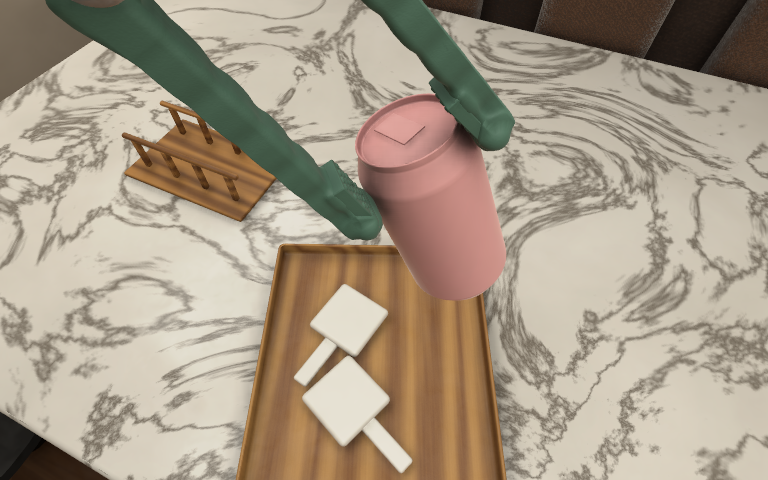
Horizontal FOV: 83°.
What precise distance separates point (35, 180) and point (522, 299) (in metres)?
0.954

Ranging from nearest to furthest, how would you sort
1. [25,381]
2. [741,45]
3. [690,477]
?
[690,477], [25,381], [741,45]

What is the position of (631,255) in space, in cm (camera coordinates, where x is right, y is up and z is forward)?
(43.9, -2.7, 77.4)

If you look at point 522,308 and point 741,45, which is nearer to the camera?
point 522,308

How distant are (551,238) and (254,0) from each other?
108.2 cm

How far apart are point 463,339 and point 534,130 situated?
0.528 m

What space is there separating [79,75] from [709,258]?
55.60 inches

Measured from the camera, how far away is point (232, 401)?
2.053ft

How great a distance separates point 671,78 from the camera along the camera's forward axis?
1072mm

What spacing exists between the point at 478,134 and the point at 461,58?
0.130ft

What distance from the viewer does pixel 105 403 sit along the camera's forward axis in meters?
0.623

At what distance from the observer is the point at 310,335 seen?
67.8 centimetres

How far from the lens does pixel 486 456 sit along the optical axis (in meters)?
0.583

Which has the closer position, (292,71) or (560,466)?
(560,466)

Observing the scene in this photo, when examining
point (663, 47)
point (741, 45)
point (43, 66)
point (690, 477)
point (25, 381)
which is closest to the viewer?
point (690, 477)

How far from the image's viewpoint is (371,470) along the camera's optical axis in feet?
1.878

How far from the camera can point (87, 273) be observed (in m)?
0.744

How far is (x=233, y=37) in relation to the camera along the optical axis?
1.159 m

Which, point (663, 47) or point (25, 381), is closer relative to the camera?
point (25, 381)

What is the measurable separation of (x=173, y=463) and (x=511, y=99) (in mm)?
958

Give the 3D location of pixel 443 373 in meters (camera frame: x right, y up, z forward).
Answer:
(0.088, -0.198, 0.646)

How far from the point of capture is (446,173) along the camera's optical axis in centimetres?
19.3

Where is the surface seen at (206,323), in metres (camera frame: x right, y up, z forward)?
(-0.282, -0.133, 0.694)
